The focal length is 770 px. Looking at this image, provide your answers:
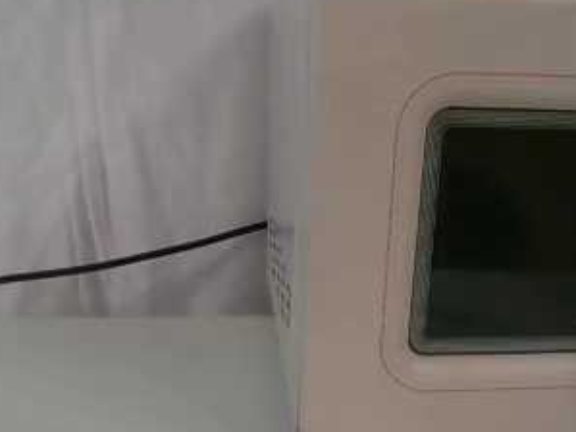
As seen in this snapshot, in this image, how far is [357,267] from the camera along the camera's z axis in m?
0.384

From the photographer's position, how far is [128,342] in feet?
1.928

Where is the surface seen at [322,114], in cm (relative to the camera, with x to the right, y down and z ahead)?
(1.6, -4.6, 36.0)

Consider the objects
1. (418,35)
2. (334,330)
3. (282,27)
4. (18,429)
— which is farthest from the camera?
(282,27)

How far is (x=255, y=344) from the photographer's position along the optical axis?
0.586 metres

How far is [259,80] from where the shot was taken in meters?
0.653

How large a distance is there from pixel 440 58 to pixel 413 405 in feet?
0.603

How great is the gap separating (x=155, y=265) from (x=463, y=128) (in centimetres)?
37.1

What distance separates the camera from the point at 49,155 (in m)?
0.647

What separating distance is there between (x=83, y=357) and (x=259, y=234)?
194 millimetres

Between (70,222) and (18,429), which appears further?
(70,222)

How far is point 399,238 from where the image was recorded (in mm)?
385

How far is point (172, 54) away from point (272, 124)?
0.100 meters

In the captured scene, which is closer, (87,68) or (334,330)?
(334,330)

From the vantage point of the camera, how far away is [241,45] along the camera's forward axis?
25.37 inches

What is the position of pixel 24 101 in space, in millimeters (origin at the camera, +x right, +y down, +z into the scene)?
(-212, -91, 637)

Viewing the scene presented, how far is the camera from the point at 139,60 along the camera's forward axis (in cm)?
63.9

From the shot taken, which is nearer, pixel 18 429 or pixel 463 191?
pixel 463 191

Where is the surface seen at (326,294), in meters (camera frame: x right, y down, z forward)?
(0.020, 0.040, 0.386)

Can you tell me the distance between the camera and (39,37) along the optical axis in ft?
2.062

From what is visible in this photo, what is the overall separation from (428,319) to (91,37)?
0.380m

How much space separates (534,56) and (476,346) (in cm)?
15.2

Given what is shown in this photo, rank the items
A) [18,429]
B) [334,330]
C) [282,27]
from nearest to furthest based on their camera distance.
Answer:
[334,330] < [18,429] < [282,27]
